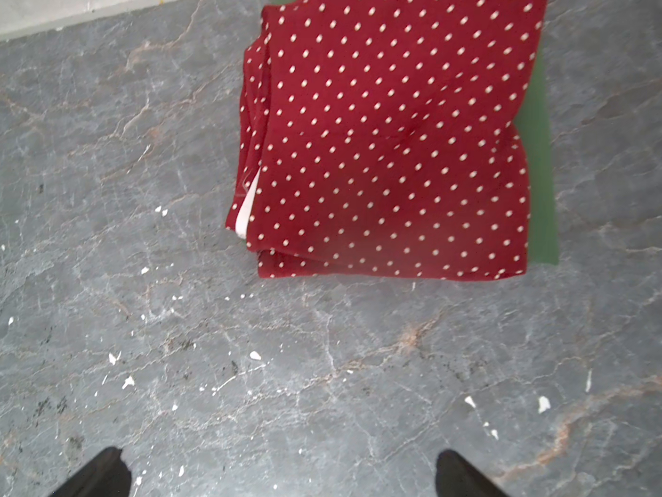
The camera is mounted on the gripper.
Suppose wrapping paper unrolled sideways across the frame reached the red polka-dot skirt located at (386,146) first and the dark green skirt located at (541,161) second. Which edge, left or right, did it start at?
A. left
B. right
A. left
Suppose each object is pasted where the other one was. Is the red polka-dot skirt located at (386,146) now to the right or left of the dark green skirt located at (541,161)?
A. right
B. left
A. right
